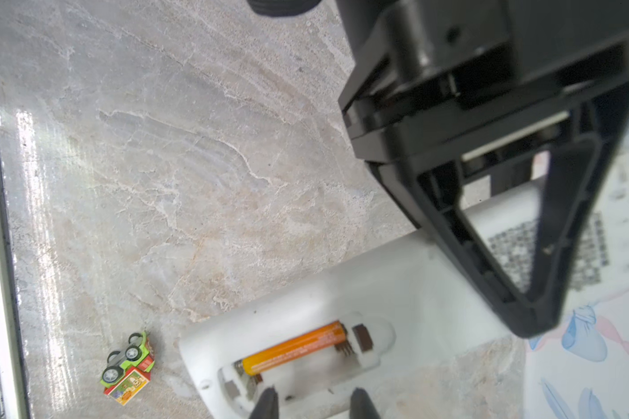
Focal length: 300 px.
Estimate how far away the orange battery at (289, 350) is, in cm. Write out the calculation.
True size ≈ 4.2 cm
Endpoints: (243, 369), (343, 330)
Size in the image = sqrt((343 - 243)^2 + (369 - 330)^2) = 107 px
Distance = focal length * true size / size in the image = 300 * 4.2 / 107 = 11.8 cm
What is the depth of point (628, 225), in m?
0.103
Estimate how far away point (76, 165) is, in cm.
27.0
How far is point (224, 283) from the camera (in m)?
0.330
